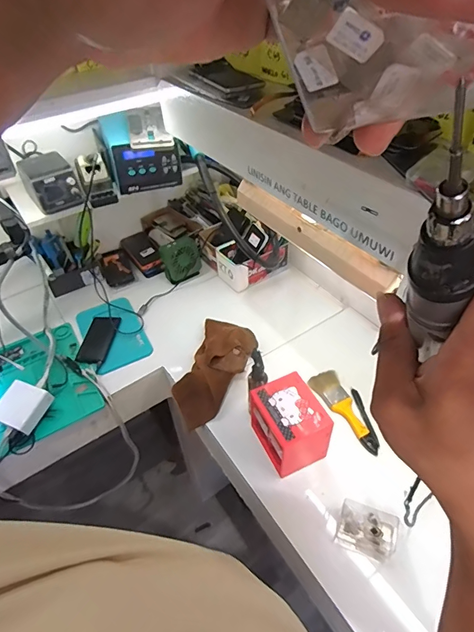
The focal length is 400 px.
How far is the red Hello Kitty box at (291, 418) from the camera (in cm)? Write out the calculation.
Edge pixels: (269, 382), (313, 463)
True span across the view: about 17.2 cm
Apparent span = sqrt((313 - 269)^2 + (463 - 382)^2) = 92 px
Distance = focal length * true span / apparent span = 400 * 17.2 / 92 = 74.8 cm
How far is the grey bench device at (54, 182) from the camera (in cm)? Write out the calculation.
Edge pixels: (37, 153), (62, 211)
True span across the view: about 14.0 cm
Apparent span = sqrt((62 - 37)^2 + (211 - 153)^2) = 63 px
Distance = focal length * true span / apparent span = 400 * 14.0 / 63 = 88.9 cm
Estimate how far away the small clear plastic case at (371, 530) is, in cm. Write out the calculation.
Edge pixels: (338, 520), (396, 541)
True span across the view: about 10.5 cm
Apparent span = sqrt((396 - 338)^2 + (541 - 520)^2) = 62 px
Distance = focal length * true span / apparent span = 400 * 10.5 / 62 = 67.7 cm
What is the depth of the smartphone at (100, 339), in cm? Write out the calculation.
Edge pixels: (108, 316), (88, 364)
True span across the view: about 12.5 cm
Apparent span = sqrt((108 - 88)^2 + (364 - 316)^2) = 52 px
Distance = focal length * true span / apparent span = 400 * 12.5 / 52 = 96.2 cm
